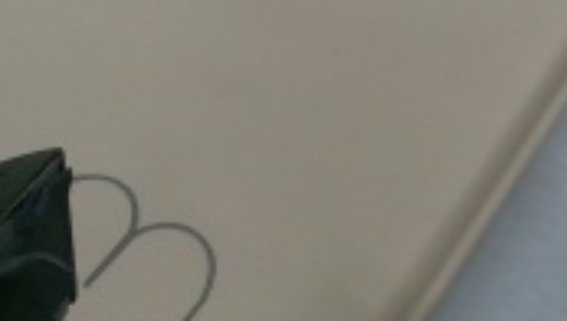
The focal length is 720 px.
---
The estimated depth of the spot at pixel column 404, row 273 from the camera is 15.5 cm.
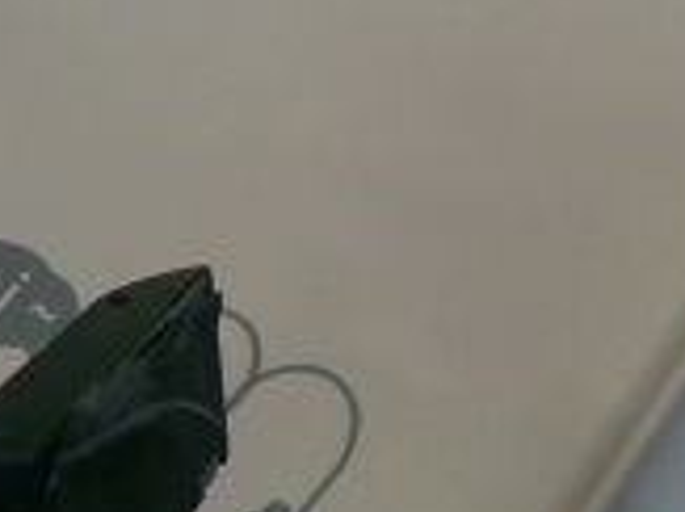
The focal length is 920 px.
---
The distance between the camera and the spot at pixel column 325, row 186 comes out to 18.5 cm.
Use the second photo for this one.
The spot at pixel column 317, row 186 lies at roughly 18.5 cm from the camera.
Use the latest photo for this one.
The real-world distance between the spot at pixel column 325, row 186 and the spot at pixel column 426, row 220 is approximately 2.2 cm.
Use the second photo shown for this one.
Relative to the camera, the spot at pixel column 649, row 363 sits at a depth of 15.1 cm.
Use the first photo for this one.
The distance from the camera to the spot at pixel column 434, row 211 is 16.2 cm.
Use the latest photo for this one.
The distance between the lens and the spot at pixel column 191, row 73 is 20.8 cm.
